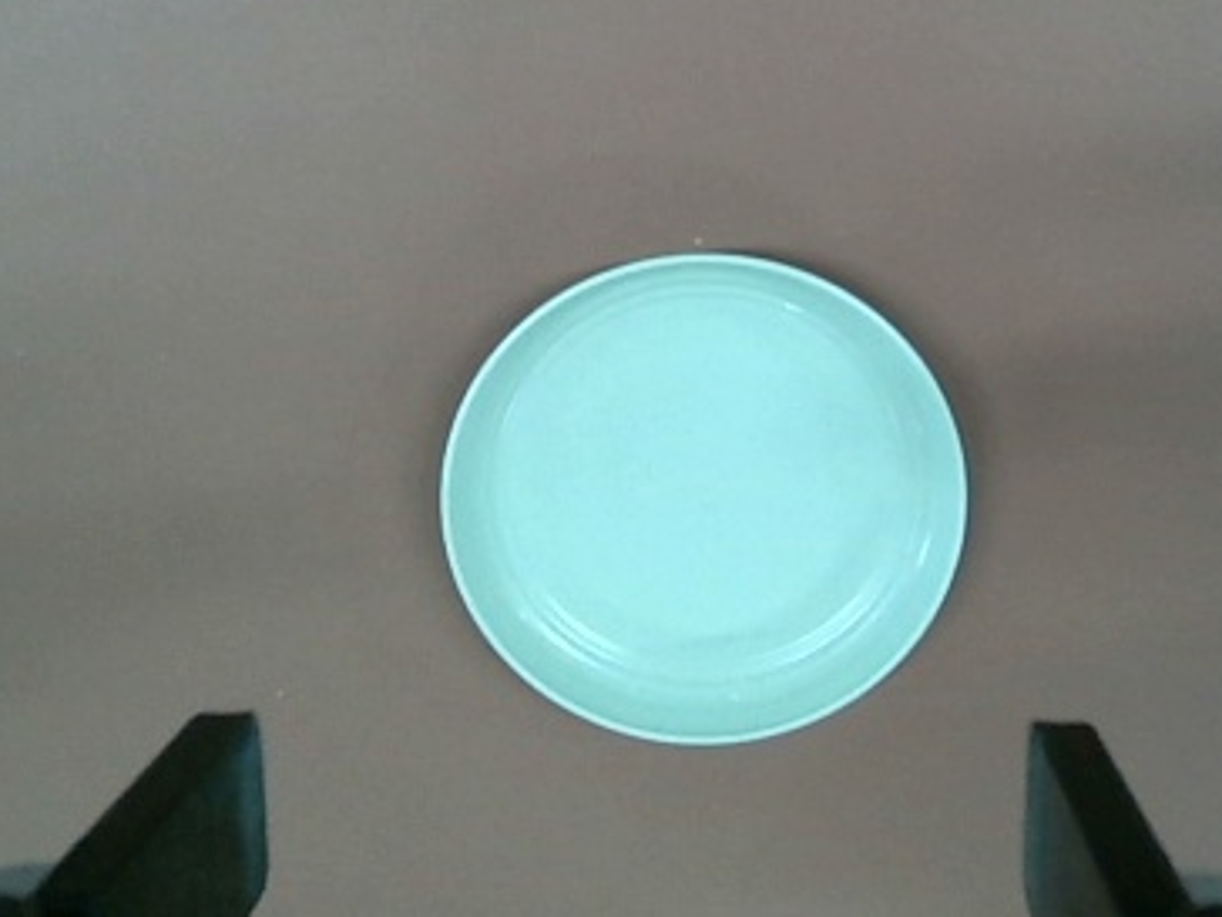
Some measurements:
Judging by the image, how wide do you think the blue plate at pixel 703,458 is? Measure in cm. No need to be exact. -> Approximately 20 cm
Depth reading at the blue plate at pixel 703,458? Measure in cm. No need to be exact. -> Approximately 51 cm
